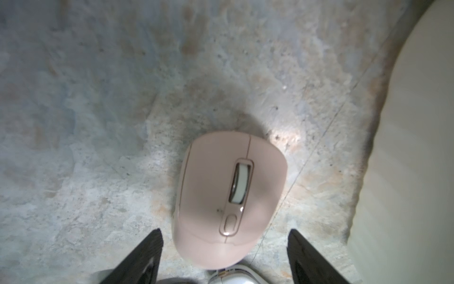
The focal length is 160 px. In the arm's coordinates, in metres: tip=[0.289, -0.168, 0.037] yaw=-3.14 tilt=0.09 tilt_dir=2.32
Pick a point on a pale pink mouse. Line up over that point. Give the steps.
Pale pink mouse: at (228, 199)
Spot straight below the gripper: (221, 195)
Error right in the image ≈ 0.002 m
Error up in the image ≈ 0.026 m, after correcting for the viewing angle (in raw pixels, the point is below the landing spot)
Image right, in the arm's axes = (cos(yaw), sin(yaw)) = (cos(-3.14), sin(-3.14)) = (-1.000, -0.002)
Image up, in the arm's axes = (-sin(yaw), cos(yaw)) = (0.002, -1.000)
Move = error right × image right + error up × image up = 0.002 × (-1.000, -0.002) + 0.026 × (0.002, -1.000) = (-0.002, -0.026) m
New position = tip + move = (0.289, -0.168) + (-0.002, -0.026) = (0.287, -0.194) m
Distance to move = √((-0.002)² + (-0.026)²) = 0.026 m
Lined up already (within 0.02 m)? 0.026 ≥ 0.02, so no
